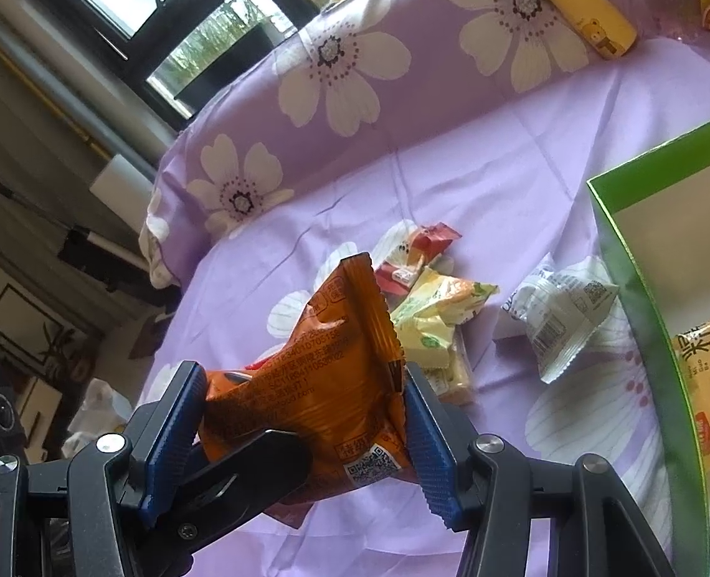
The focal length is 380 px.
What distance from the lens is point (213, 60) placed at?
1.127 metres

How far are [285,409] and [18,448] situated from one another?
135 millimetres

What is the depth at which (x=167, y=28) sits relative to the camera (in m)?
0.966

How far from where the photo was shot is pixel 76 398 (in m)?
1.686

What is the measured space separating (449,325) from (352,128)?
0.394 metres

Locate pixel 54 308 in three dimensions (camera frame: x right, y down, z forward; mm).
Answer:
(-1860, 150, 1867)

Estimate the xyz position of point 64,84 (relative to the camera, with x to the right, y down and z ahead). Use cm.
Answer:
(-100.4, -72.6, 92.6)

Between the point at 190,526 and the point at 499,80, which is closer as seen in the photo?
the point at 190,526

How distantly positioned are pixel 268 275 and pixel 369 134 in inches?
10.18

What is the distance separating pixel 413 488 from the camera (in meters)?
0.226

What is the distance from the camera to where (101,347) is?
200.0 cm

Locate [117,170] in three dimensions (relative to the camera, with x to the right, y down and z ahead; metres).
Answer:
(-0.735, -0.369, 0.996)

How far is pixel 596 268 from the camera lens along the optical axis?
0.236m

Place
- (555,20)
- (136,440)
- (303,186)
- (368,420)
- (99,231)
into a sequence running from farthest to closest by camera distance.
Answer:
(99,231)
(303,186)
(555,20)
(368,420)
(136,440)

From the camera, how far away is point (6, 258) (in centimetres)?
157.7

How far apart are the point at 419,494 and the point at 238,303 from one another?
356 mm

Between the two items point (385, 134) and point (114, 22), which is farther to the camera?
point (114, 22)

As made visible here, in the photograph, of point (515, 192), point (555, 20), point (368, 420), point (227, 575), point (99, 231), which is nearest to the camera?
point (368, 420)

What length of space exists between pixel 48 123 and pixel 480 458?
1.553 m

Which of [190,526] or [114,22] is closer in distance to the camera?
[190,526]

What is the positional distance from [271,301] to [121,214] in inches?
36.62

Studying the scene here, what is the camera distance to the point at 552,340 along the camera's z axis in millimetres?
201

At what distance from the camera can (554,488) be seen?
0.072 metres
